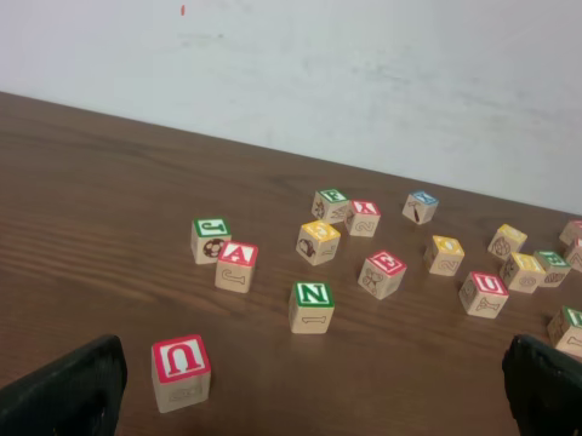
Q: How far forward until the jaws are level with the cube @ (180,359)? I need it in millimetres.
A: Roughly 106 mm.
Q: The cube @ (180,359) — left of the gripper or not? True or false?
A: True.
